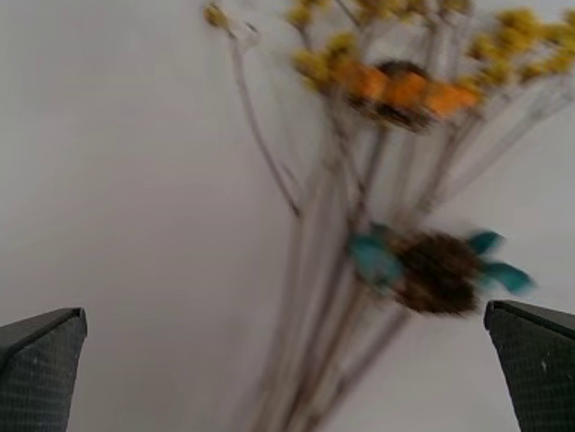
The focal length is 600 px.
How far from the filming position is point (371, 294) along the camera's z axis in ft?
0.559

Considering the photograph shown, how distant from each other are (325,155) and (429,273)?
0.049m

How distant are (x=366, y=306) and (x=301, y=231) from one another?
0.095 feet

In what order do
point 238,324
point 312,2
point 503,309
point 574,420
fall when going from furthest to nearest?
point 312,2 > point 238,324 > point 503,309 > point 574,420

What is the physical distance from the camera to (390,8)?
8.08 inches

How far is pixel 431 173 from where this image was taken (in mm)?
190

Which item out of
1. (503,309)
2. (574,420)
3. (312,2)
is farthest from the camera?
(312,2)

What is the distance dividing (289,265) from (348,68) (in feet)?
0.216

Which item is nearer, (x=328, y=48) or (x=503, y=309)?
(x=503, y=309)

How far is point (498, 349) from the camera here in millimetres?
103

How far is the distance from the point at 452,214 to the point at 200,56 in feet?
0.305

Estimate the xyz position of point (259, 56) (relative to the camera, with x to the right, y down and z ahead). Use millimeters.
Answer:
(-9, -51, 195)

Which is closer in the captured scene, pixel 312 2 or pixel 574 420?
pixel 574 420

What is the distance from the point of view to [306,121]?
0.190m

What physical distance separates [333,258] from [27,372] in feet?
0.363

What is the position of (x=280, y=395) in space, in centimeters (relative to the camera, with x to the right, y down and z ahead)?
(-0.2, 4.8, 15.3)

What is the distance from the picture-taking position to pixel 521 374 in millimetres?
95

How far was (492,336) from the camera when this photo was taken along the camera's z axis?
0.106m

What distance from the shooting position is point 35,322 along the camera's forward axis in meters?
0.087

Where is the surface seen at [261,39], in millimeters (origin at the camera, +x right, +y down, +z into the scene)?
(-9, -57, 197)

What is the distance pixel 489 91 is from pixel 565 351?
128mm

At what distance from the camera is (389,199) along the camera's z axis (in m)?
0.185
